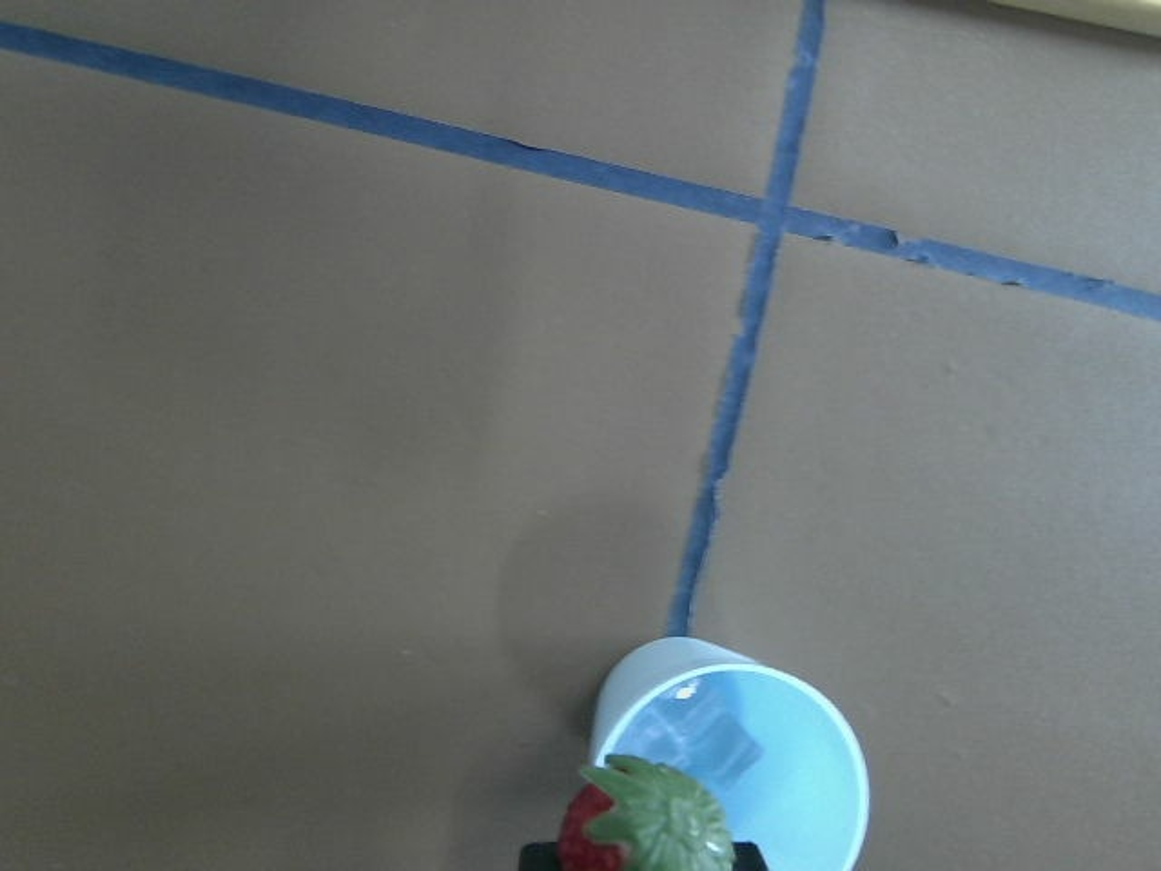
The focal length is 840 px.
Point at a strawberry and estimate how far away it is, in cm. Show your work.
Position in the image: (644, 828)
Edges: (565, 812), (724, 812)
Apparent span = 724 - 565 = 159 px
True span ≈ 3.4 cm
Depth = focal length × true span / apparent span = 840 × 3.4 / 159 = 18.0 cm
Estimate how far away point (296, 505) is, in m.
0.306
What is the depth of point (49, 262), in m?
0.301
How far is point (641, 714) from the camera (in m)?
0.302
